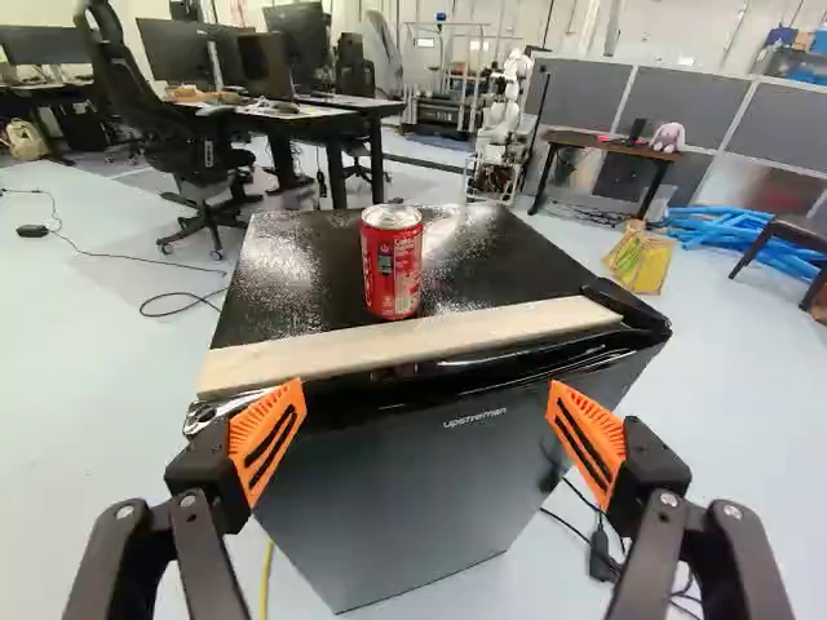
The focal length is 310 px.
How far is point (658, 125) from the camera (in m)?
2.619
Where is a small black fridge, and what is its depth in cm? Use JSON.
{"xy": [415, 497], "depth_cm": 40.6}
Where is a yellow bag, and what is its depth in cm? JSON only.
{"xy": [642, 257], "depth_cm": 186.8}
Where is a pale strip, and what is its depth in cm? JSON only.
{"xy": [415, 346], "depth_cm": 30.1}
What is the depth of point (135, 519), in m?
0.098
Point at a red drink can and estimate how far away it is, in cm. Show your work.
Position in the image: (390, 265)
Opposite edges: (391, 204), (391, 319)
Size in the image = 319 − 204 = 115 px
Physical size ≈ 11.6 cm
Depth = focal length × physical size / size in the image = 310 × 11.6 / 115 = 31.3 cm
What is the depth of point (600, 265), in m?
2.220
